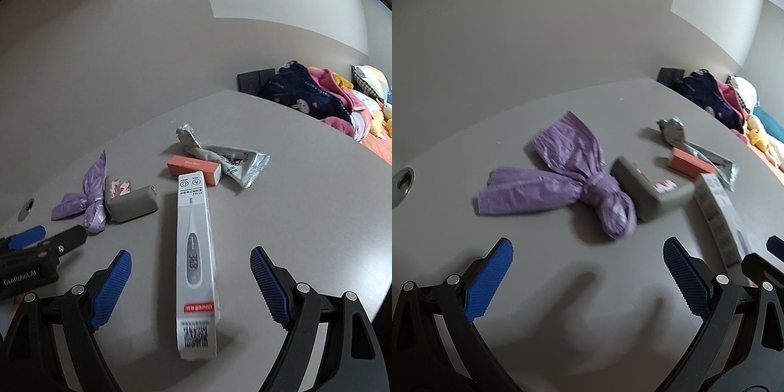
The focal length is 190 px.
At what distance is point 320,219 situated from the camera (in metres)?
0.16

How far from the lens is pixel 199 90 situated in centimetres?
41.5

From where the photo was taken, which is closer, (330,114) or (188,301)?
(188,301)

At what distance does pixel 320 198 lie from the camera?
17.2cm

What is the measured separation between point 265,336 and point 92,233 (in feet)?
0.71

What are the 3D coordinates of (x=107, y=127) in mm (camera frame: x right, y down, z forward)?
(-190, -149, 349)

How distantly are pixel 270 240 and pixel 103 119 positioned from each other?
37.6 cm

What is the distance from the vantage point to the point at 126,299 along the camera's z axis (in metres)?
0.14

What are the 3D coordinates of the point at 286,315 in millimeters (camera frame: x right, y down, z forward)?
(39, 51, 60)

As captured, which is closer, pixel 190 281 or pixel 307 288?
pixel 307 288

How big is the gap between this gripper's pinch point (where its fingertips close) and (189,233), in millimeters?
23

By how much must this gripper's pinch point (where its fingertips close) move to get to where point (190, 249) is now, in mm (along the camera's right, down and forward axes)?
(-2, 0, 10)

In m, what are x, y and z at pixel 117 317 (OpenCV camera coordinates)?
(-0.071, 0.110, 0.131)

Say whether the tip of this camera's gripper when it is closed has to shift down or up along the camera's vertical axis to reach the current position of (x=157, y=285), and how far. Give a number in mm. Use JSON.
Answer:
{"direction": "down", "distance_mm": 37}

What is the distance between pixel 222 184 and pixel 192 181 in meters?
0.04

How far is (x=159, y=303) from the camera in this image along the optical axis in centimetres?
13.7

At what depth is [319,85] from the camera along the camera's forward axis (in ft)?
1.22

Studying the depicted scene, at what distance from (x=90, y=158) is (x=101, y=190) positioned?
0.17 m

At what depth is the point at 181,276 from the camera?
124 millimetres

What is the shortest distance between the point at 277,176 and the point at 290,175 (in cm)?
1.8

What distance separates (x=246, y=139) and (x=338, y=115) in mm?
324

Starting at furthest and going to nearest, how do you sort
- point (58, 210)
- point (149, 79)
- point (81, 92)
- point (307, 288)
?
point (149, 79)
point (81, 92)
point (58, 210)
point (307, 288)

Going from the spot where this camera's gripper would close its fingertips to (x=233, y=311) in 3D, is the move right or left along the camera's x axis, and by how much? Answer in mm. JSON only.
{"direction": "right", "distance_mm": 32}

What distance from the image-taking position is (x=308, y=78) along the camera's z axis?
382mm

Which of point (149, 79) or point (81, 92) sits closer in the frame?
point (81, 92)

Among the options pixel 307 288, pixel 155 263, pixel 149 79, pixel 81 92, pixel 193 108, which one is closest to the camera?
pixel 307 288

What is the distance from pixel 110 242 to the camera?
18.9 centimetres
